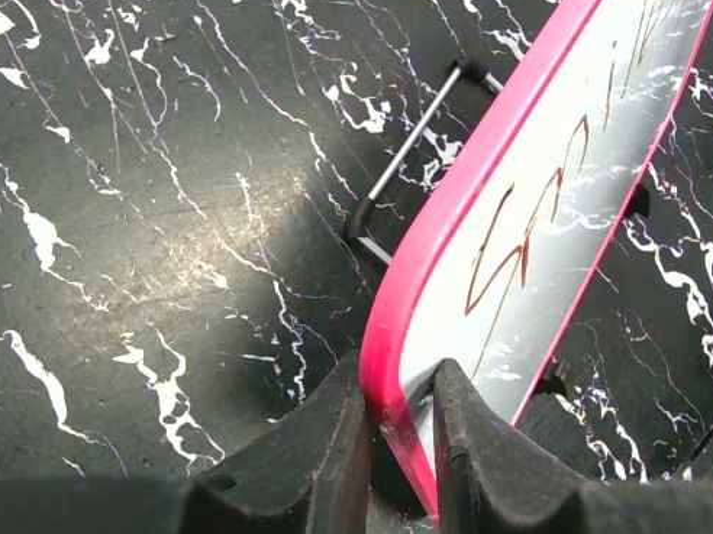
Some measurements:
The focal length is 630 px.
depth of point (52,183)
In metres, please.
0.315 m

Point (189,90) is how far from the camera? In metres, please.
0.347 m

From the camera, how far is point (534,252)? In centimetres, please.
18.4 cm

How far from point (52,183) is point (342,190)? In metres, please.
0.148 m

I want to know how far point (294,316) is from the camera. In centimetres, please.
34.6 cm

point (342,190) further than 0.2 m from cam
yes

